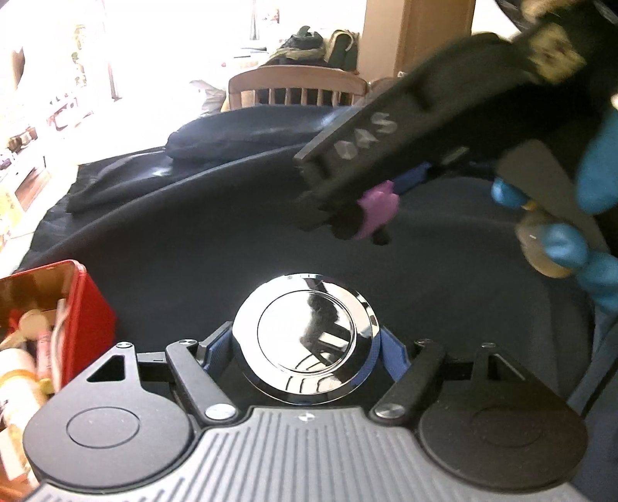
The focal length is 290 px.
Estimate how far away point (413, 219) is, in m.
0.29
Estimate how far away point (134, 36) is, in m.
2.71
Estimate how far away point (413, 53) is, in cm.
169.4
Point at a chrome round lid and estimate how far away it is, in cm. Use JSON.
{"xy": [305, 333], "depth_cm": 13.5}
